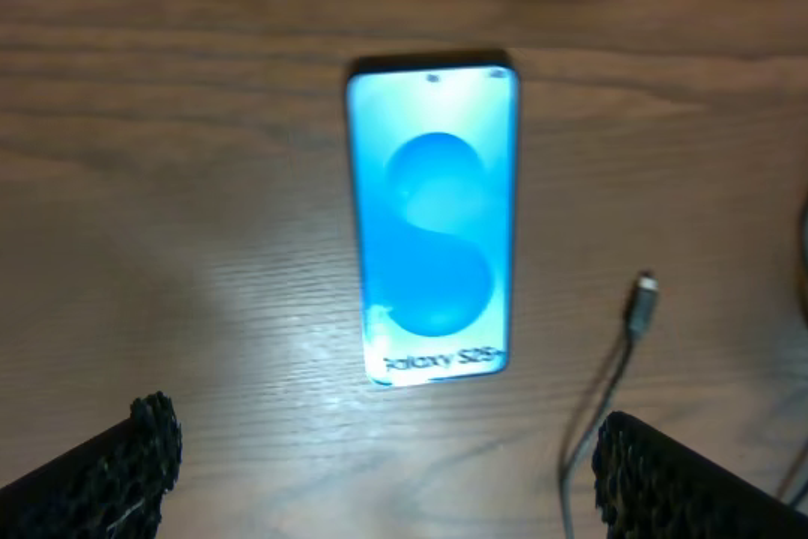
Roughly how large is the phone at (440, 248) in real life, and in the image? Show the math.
Real size ≈ 15.9 cm
Opposite edges: (430, 55), (448, 378)
Size in pixels = √((448 − 430)² + (378 − 55)²) = 324 px
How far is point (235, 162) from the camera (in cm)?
21.5
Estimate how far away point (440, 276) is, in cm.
23.7
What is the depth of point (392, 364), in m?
0.25
